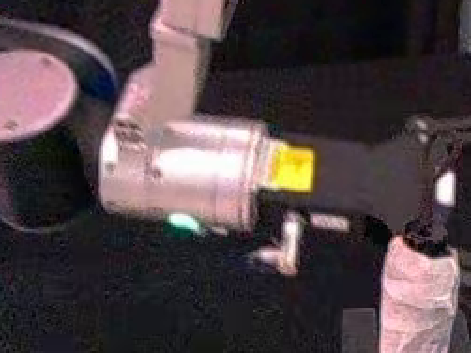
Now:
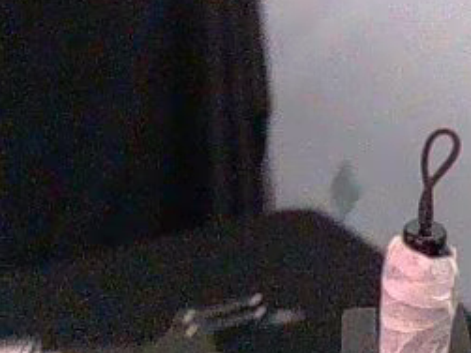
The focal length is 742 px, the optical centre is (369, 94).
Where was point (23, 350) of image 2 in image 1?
[255, 129]
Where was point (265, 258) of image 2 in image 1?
[465, 94]
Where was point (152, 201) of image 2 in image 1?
[348, 26]
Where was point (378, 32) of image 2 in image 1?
out of view
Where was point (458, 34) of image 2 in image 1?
out of view
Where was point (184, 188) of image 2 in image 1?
[380, 17]
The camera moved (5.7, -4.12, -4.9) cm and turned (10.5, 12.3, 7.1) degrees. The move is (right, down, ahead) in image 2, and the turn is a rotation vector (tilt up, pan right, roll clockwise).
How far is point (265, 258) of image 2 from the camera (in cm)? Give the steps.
Match in image 1: (465, 94)
Lens distortion: small
With the camera's turn undone = (465, 94) rotated by (-10.5, -12.3, -7.1) degrees = (313, 229)
Parallax in x = 313 − 265 = 48 px
Pixels from centre = 313 − 369 = -56 px
Depth = (focal length × move right − pixels from centre × move ahead) / parallax = (742 × 5.7 − (-56) × (-4.9)) / 48 = (4229.4 − 274.4) / 48 = 3955 / 48 = 82.4 cm
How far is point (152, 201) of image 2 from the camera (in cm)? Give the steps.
Match in image 1: (348, 26)
Lens distortion: small
With the camera's turn undone = (348, 26) rotated by (-10.5, -12.3, -7.1) degrees = (185, 176)
Parallax in x = 185 − 152 = 33 px
Pixels from centre = 185 − 369 = -184 px
Depth = (focal length × move right − pixels from centre × move ahead) / parallax = (742 × 5.7 − (-184) × (-4.9)) / 33 = (4229.4 − 901.6) / 33 = 3327.8 / 33 = 100.8 cm
